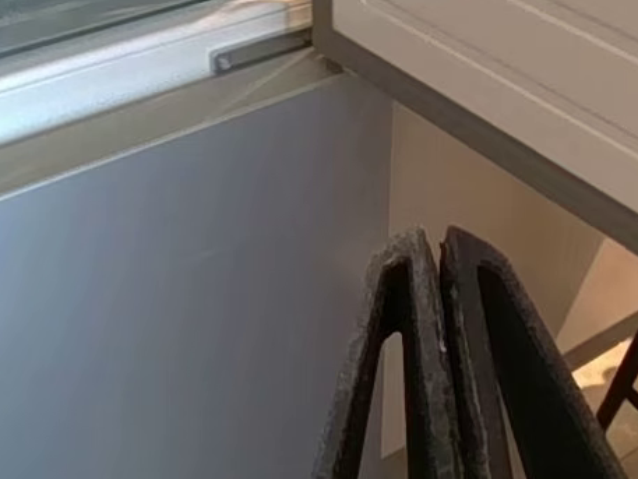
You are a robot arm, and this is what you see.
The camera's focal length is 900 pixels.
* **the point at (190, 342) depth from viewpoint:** 809 millimeters.
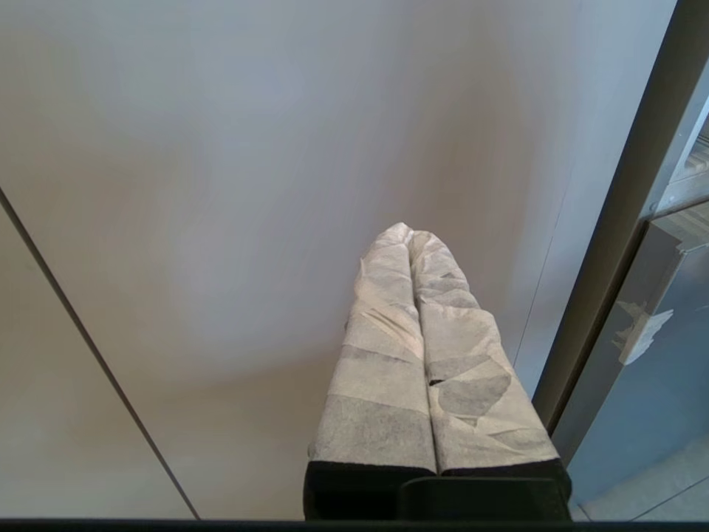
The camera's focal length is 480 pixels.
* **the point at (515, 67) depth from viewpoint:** 378 millimeters.
